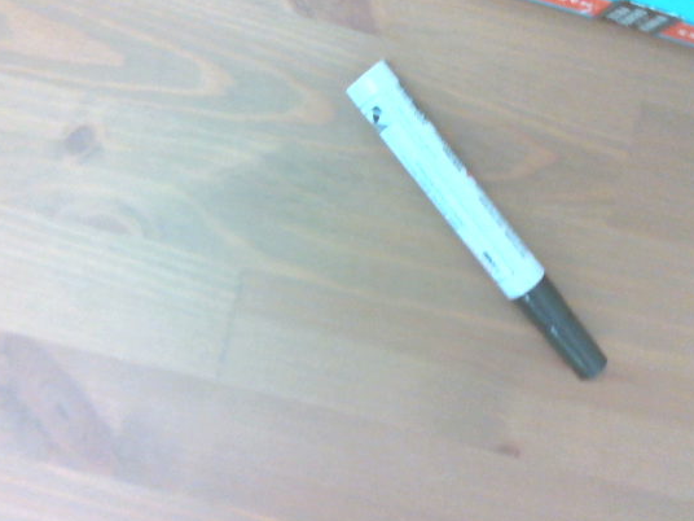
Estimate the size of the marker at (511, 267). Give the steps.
True size ≈ 14.0 cm
Opposite edges: (363, 74), (594, 376)
Apparent size = √((594 − 363)² + (376 − 74)²) = 380 px
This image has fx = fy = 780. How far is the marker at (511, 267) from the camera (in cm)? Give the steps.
Distance = focal length × true size / apparent size = 780 × 14.0 / 380 = 28.7 cm
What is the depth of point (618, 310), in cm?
29.6
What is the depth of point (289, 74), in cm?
28.8
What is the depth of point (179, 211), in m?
0.29
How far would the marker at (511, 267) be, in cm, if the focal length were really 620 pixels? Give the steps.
Distance = focal length × true size / apparent size = 620 × 14.0 / 380 = 22.8 cm
